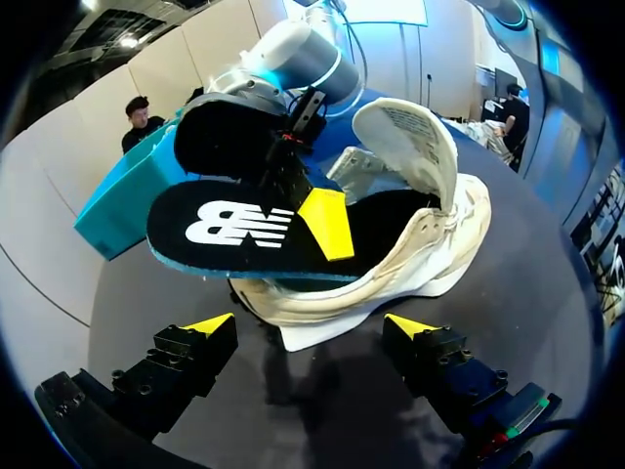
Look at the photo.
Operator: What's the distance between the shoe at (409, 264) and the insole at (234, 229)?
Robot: 0.105 m.
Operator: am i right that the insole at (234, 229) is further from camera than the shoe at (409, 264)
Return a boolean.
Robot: False
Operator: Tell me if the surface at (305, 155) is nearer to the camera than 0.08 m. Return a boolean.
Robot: False
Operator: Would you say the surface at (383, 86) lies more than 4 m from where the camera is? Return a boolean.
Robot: False
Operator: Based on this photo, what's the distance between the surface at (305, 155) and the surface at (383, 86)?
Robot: 2.242 m.
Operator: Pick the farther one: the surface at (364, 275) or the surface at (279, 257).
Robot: The surface at (364, 275).
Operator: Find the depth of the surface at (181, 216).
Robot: 0.084 m.
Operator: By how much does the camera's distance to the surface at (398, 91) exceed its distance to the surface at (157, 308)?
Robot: 1.420 m.
